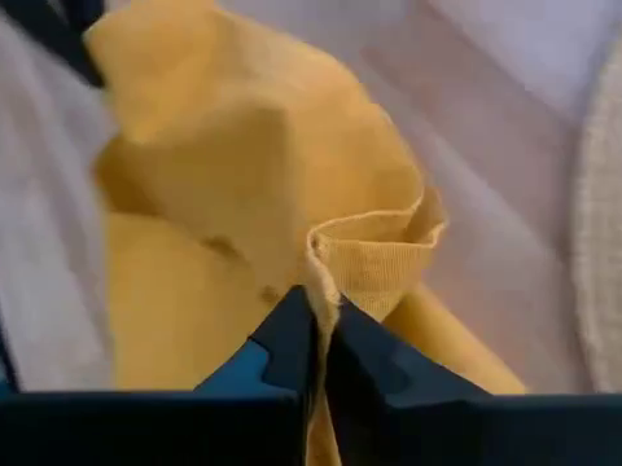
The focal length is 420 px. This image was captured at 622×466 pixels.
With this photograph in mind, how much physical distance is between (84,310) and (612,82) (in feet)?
0.925

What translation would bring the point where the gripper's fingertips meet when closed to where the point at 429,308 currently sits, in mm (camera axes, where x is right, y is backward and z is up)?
(41, -44, -8)

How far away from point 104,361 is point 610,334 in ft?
0.808

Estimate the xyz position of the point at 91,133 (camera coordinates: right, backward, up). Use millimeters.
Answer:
(-144, -263, 65)

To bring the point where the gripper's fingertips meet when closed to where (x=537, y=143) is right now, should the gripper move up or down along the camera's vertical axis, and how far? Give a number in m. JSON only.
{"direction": "up", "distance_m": 0.049}

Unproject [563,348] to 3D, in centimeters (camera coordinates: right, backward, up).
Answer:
(8.1, -14.1, -3.7)

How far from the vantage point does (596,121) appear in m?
0.141

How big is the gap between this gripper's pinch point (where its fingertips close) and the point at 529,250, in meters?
0.082

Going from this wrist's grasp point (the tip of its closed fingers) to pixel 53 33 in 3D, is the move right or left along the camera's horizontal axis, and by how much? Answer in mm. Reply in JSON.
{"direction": "left", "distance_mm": 93}

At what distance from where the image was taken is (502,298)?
0.492 feet

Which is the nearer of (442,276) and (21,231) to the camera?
(442,276)

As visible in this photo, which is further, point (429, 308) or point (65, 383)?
point (65, 383)

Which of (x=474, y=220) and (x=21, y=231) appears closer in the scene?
(x=474, y=220)

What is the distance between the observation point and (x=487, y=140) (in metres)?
0.155

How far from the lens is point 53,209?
278mm

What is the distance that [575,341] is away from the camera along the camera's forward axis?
14.0cm

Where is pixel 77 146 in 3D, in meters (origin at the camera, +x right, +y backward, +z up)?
(-0.158, -0.270, 0.058)

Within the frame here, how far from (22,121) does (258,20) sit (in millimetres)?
222

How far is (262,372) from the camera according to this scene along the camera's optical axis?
0.203ft

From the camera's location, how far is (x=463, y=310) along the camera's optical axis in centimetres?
15.5

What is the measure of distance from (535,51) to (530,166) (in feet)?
0.130

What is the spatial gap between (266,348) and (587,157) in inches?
5.00

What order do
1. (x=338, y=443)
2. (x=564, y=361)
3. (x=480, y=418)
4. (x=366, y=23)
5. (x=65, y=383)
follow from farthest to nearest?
(x=65, y=383) → (x=366, y=23) → (x=564, y=361) → (x=338, y=443) → (x=480, y=418)

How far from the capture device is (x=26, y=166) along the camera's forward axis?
298 mm

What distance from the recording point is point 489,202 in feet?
0.504

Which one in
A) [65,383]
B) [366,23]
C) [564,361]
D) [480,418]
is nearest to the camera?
[480,418]
